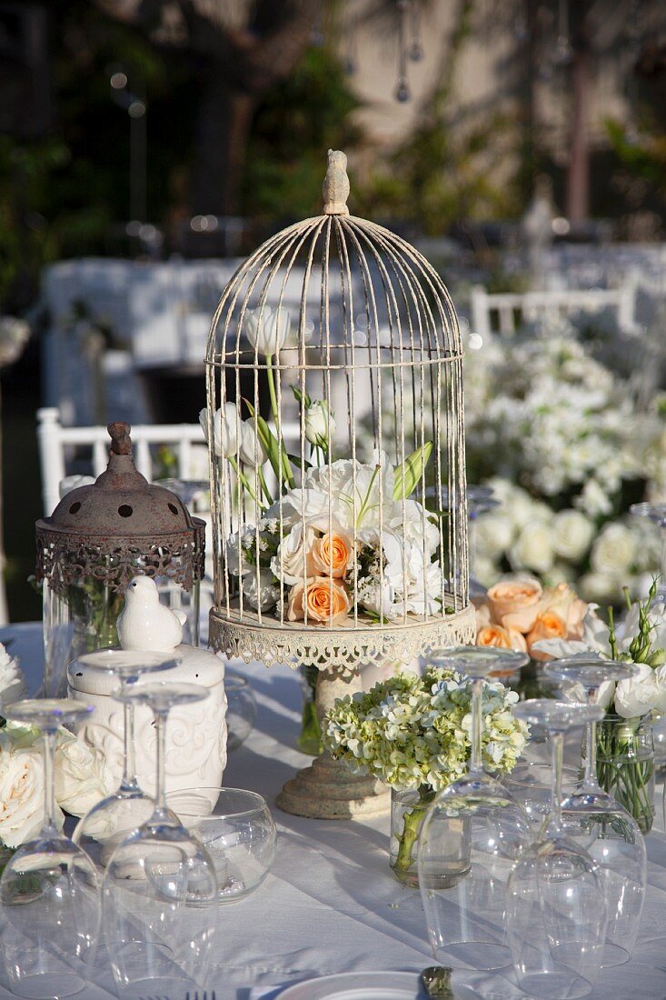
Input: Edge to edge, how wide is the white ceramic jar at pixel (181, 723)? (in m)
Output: That'd be about 0.12 meters.
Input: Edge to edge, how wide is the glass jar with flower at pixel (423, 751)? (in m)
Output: That'd be about 0.13 meters.
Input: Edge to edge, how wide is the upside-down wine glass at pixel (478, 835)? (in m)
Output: That'd be about 0.07 meters.
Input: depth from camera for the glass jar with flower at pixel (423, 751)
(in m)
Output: Around 1.25 meters.
